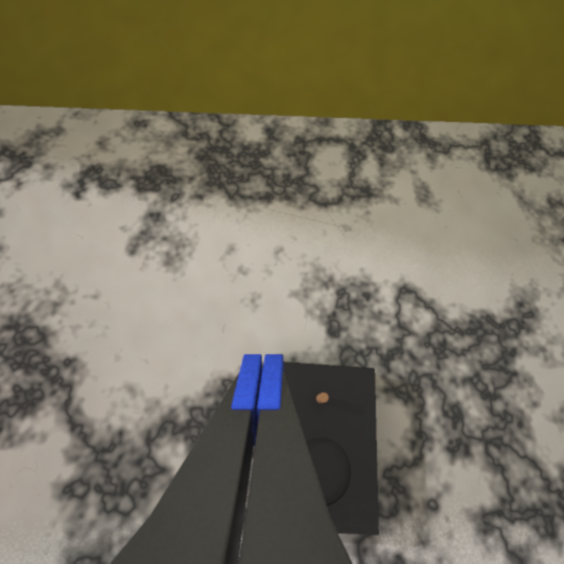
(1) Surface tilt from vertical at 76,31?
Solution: 0°
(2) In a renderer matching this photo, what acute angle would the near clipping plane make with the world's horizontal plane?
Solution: 21°
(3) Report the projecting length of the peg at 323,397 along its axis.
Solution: 1 centimetre
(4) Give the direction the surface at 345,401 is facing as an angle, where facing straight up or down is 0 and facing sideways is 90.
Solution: 0°
